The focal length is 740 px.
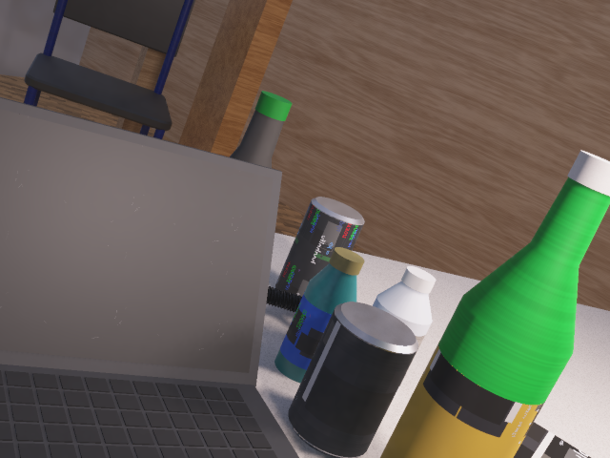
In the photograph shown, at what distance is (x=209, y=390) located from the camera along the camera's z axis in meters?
0.595

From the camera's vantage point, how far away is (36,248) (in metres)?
0.538

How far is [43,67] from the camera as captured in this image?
224.1 cm

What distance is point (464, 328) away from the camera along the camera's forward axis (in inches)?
18.45

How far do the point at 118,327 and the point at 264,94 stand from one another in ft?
0.800

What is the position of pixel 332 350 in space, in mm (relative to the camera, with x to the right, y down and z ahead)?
(21, 96, 586)

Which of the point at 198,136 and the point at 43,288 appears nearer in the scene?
the point at 43,288

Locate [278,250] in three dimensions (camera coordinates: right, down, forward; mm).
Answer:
(-36, 29, 1017)

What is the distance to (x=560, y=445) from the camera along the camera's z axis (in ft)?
2.028

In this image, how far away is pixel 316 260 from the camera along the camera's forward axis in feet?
2.740

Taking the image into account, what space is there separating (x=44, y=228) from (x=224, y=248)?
15.1 centimetres

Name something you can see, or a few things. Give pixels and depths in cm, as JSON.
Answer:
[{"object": "can", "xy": [318, 241], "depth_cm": 83.0}, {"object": "bottle", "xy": [509, 335], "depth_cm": 44.9}]

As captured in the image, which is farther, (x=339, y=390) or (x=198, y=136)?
(x=198, y=136)

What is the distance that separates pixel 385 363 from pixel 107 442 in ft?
0.704

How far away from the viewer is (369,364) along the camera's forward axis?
572 mm

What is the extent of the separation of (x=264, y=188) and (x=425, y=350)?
1.154ft

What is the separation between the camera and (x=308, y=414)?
1.964ft

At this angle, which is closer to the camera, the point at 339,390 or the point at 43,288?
the point at 43,288
